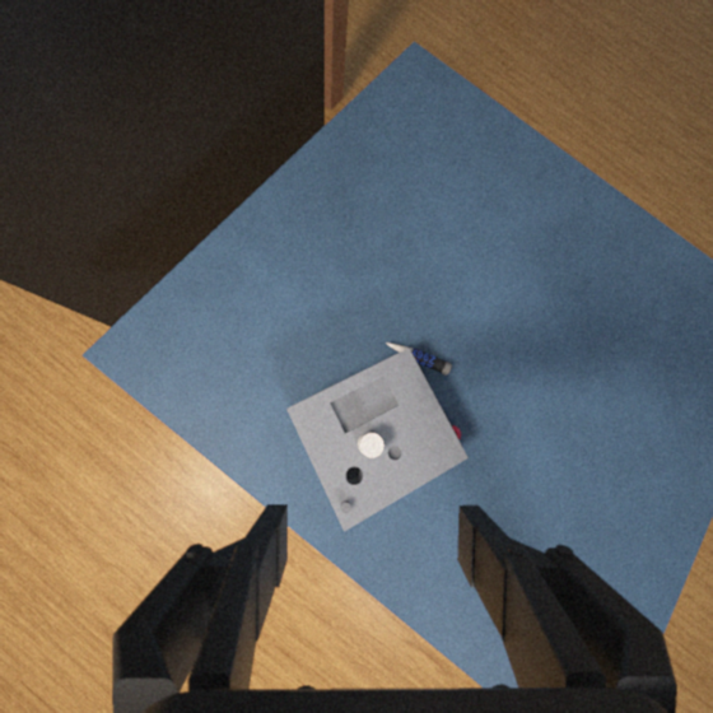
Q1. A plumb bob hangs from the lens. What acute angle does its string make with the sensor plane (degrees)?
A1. 77 deg

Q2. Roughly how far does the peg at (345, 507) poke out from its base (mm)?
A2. 8 mm

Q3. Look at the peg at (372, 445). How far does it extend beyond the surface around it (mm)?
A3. 22 mm

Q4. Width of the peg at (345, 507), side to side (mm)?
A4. 10 mm

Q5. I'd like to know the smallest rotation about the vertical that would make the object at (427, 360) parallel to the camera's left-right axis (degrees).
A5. 22 deg

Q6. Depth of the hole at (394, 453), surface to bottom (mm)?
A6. 6 mm

